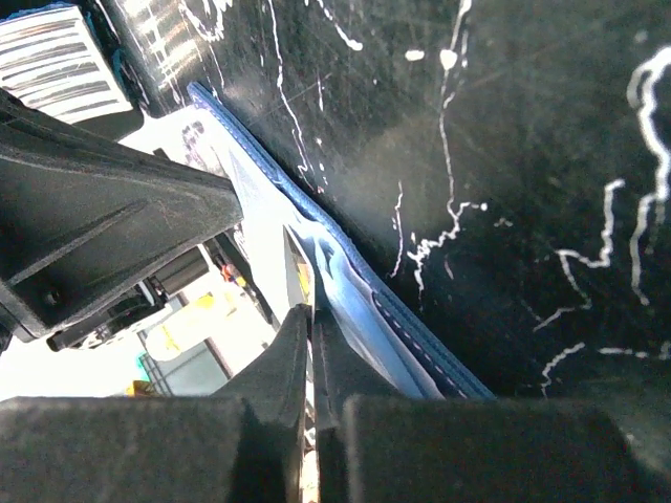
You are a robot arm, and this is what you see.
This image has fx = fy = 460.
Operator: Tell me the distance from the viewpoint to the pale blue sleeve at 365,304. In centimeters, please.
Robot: 10.5 centimeters
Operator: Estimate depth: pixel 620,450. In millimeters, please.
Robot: 32 millimeters
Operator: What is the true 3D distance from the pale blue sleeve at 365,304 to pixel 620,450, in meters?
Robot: 0.075 meters
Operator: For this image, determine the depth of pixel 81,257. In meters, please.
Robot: 0.155 meters
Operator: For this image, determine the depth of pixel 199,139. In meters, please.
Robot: 0.200 meters
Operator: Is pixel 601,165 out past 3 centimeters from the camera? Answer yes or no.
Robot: yes
